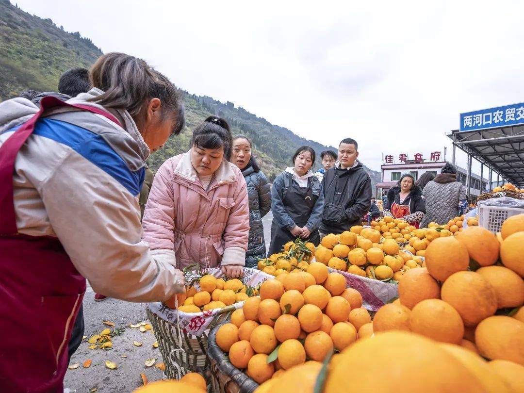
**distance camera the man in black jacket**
2.88 m or so.

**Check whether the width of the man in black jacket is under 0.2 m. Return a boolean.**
false

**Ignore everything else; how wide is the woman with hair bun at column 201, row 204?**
0.54 m wide.

